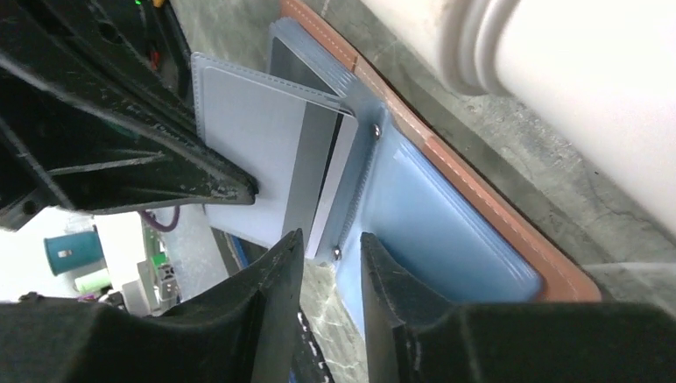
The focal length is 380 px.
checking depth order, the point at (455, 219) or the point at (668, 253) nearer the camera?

point at (668, 253)

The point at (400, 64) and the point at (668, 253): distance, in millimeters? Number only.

88

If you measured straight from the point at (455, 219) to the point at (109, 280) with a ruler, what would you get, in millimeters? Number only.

2645

